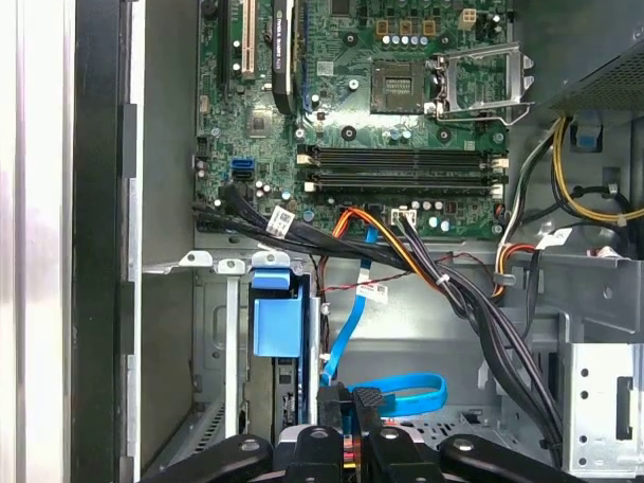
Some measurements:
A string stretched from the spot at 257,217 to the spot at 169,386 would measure 12.6 cm.
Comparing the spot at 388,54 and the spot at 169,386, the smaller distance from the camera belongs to the spot at 169,386.
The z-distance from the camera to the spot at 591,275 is 22.6 cm.
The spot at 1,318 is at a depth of 34.8 cm.
